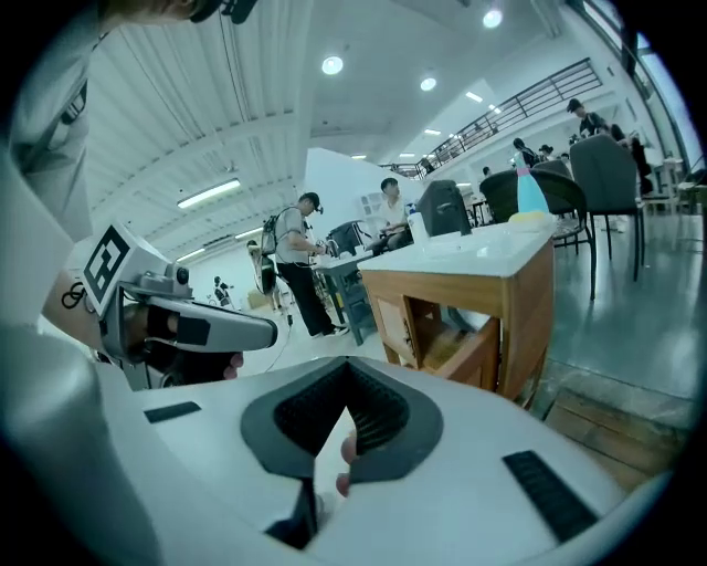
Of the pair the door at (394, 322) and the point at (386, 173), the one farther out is the point at (386, 173).
